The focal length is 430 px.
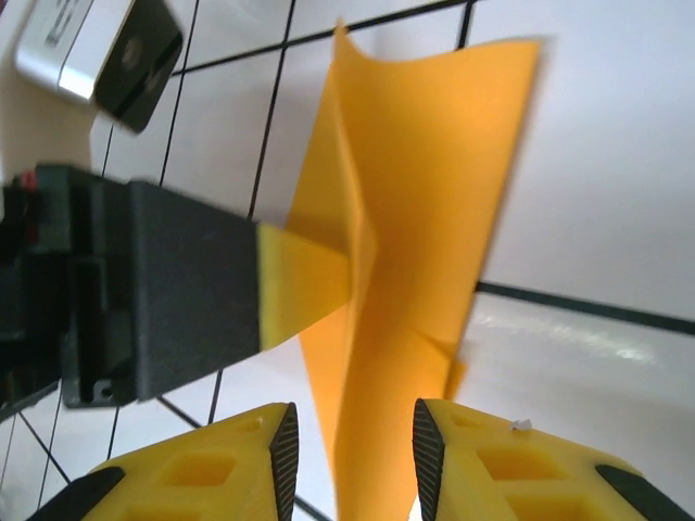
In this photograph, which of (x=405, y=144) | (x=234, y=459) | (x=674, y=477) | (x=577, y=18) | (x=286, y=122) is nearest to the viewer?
(x=234, y=459)

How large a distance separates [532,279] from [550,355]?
0.022 meters

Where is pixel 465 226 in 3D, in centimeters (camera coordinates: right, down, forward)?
(3.9, -1.3, 14.2)

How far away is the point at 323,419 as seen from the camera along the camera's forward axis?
6.70 inches

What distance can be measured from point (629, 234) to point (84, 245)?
0.147 meters

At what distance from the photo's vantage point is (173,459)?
6.7cm

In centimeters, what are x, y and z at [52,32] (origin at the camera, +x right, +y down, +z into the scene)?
(-8.2, -6.5, 11.8)

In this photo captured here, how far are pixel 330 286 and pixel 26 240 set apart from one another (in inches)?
3.28

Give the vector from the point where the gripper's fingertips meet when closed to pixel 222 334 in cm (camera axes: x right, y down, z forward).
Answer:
(-3.6, -1.6, 2.3)

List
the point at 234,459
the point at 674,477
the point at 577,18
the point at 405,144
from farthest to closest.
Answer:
the point at 405,144
the point at 577,18
the point at 674,477
the point at 234,459

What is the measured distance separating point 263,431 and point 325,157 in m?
0.135

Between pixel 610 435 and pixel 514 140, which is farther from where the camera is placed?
pixel 514 140

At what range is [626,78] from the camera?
0.385ft

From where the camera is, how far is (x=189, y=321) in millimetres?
115

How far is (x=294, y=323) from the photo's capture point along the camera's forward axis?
0.407 feet

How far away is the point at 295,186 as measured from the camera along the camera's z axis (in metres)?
0.196

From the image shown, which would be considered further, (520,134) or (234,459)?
(520,134)

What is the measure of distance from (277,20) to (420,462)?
0.219 meters

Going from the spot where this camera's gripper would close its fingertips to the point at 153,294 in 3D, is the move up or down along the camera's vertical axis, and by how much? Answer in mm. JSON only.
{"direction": "up", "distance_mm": 27}

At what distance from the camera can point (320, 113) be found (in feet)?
0.626

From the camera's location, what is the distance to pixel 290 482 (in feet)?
0.285

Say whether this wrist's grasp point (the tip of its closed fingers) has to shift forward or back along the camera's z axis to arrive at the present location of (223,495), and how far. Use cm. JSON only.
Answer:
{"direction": "back", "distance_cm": 3.6}

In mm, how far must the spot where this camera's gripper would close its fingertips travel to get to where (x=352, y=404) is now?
66

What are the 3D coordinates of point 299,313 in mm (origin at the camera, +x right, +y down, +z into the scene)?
(-14, 14, 125)

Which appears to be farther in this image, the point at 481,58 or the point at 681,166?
the point at 481,58

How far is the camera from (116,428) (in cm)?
27.8

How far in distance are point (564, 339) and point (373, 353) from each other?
64 mm
